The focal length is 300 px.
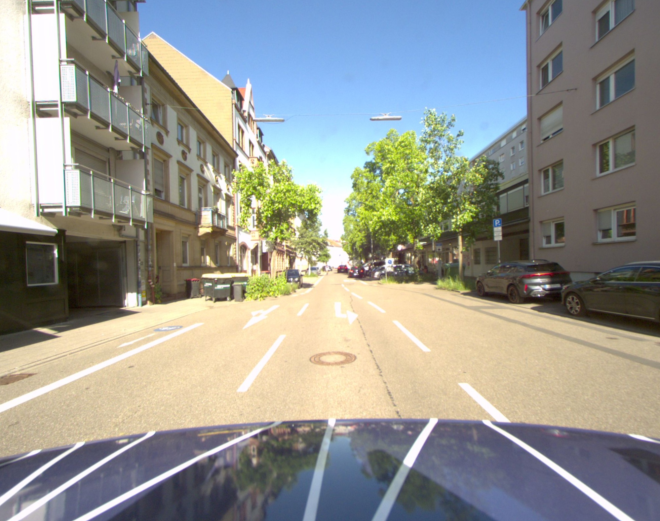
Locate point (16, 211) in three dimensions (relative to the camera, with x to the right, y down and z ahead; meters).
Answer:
(-8.15, -1.25, 7.93)

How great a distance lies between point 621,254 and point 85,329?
18.6 metres

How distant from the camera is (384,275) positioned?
98.2 ft

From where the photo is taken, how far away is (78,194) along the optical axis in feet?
27.1

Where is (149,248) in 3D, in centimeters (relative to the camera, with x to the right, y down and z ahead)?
(-796, -54, 1339)

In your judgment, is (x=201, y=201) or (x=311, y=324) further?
(x=201, y=201)

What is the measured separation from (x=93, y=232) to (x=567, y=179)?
19775mm

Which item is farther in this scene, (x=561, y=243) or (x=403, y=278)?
(x=403, y=278)

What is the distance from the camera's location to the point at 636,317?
649 cm

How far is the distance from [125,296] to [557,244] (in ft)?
66.3

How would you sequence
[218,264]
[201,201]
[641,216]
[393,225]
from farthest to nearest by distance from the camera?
[393,225] > [218,264] > [201,201] > [641,216]

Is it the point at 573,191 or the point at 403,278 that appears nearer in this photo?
the point at 573,191

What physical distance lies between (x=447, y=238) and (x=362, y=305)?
1031 inches

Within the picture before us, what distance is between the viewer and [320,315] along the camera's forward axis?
1011cm

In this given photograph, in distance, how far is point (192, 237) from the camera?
17301 millimetres

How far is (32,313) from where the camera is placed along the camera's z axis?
8123 millimetres

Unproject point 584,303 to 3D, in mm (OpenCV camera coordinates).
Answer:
(6813, 1167, 7958)

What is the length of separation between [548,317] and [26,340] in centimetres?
1444

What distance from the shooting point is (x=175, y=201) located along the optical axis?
51.8 feet

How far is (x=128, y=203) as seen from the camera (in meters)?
10.2

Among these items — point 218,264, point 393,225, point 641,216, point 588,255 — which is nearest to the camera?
point 641,216

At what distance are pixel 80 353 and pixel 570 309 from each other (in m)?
12.4

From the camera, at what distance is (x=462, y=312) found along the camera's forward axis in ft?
33.3
